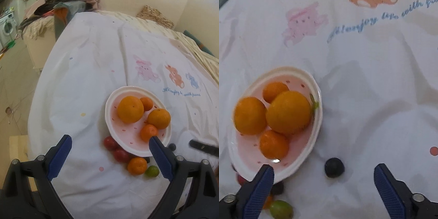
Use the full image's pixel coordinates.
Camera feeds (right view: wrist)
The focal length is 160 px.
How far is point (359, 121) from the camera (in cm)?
18.6
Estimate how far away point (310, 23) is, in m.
0.282
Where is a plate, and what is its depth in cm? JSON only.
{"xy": [316, 118], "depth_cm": 20.4}
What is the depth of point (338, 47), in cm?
22.7
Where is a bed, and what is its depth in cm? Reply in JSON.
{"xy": [407, 107], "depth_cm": 16.4}
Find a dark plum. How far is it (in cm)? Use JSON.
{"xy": [334, 167], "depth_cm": 17.9}
